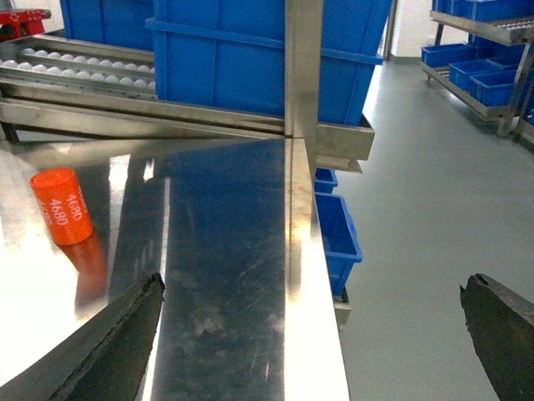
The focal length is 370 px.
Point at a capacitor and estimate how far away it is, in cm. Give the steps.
Pixel: (61, 206)
Edges: (49, 168), (77, 244)
Apparent size = sqrt((77 - 49)^2 + (244 - 168)^2) = 81 px
Actual size ≈ 9.6 cm
Depth = focal length * actual size / apparent size = 370 * 9.6 / 81 = 43.9 cm
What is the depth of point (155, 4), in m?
0.721
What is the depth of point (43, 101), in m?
0.761
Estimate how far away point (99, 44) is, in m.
1.150
